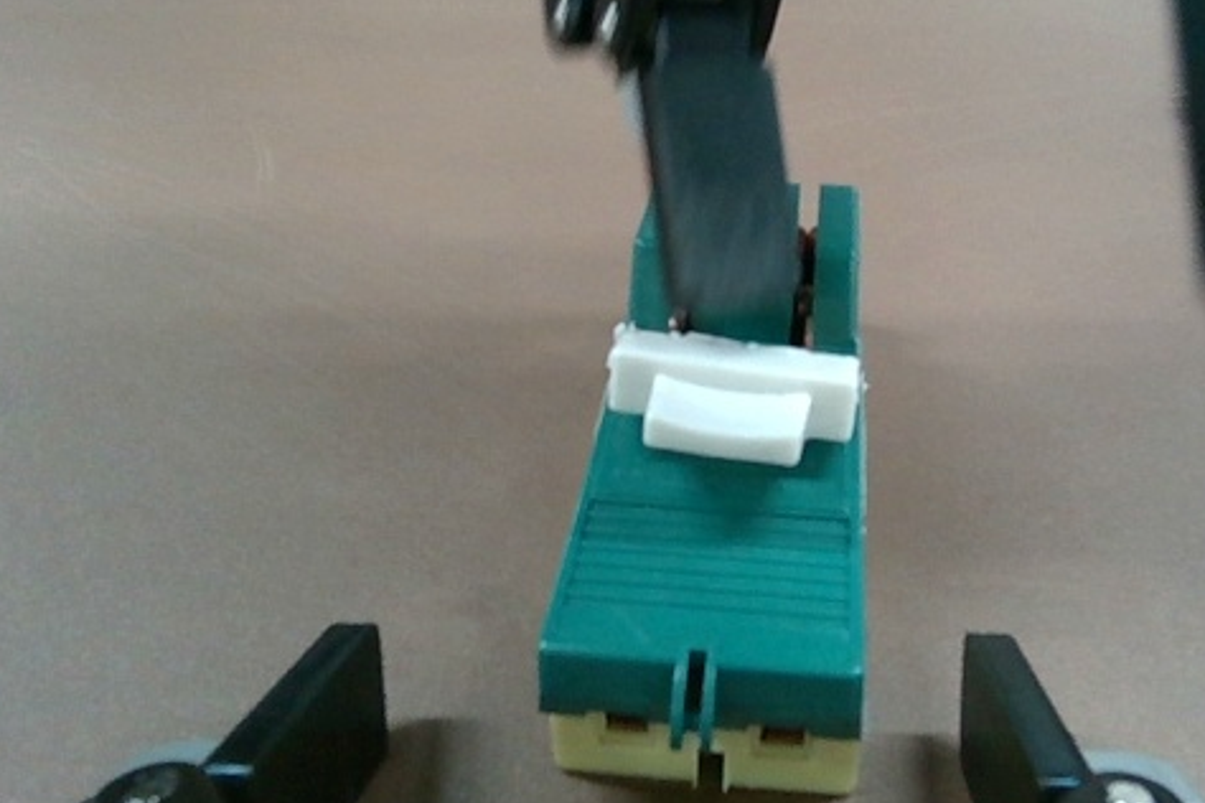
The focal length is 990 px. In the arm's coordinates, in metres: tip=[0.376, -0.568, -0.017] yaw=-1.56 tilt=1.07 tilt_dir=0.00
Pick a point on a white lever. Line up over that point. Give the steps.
White lever: at (730, 395)
Where the gripper would land: (670, 688)
Gap right in the image ≈ 0.010 m
Gap up in the image ≈ 0.018 m
Image right, in the arm's axes = (cos(yaw), sin(yaw)) = (cos(-1.56), sin(-1.56)) = (0.011, -1.000)
Image up, in the arm's axes = (-sin(yaw), cos(yaw)) = (1.000, 0.011)
Move = gap right × image right + gap up × image up = 0.010 × (0.011, -1.000) + 0.018 × (1.000, 0.011) = (0.018, -0.010) m
New position = tip + move = (0.376, -0.568) + (0.018, -0.010) = (0.394, -0.578) m
Length of the move = √(0.018² + (-0.010)²) = 0.021 m
Already lined up (within 0.02 m)? 0.021 ≥ 0.02, so no
